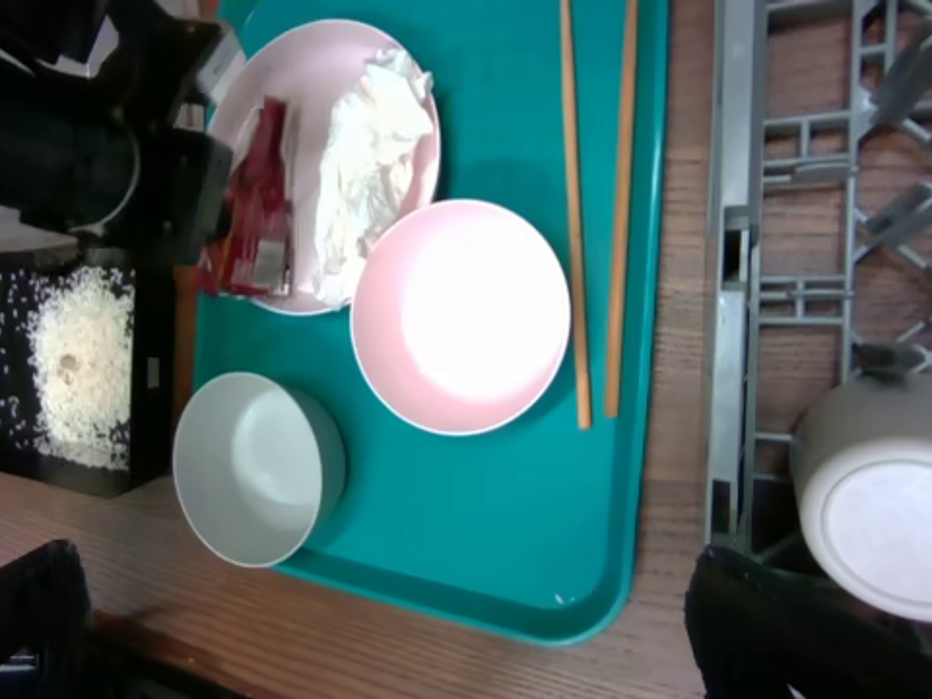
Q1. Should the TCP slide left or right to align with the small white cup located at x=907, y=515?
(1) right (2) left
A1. (1)

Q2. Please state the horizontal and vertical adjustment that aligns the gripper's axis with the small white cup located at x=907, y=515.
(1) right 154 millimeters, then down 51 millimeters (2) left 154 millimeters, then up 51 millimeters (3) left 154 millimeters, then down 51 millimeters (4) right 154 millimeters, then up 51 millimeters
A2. (1)

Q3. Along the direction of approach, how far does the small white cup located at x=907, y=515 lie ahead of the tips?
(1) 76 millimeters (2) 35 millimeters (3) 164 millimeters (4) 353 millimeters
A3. (1)

